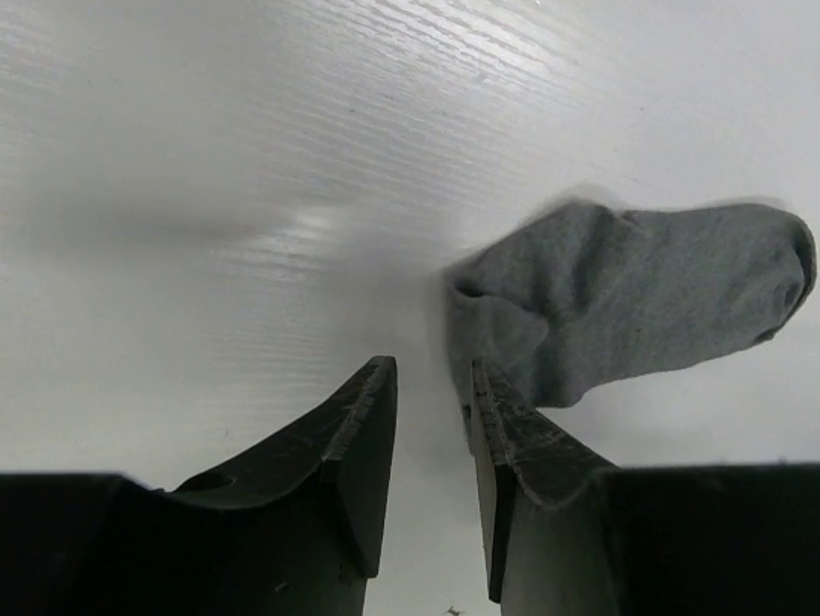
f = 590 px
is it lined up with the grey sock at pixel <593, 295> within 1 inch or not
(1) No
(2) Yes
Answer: (1)
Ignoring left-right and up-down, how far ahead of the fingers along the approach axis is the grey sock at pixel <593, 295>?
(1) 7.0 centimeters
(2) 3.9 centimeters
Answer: (1)
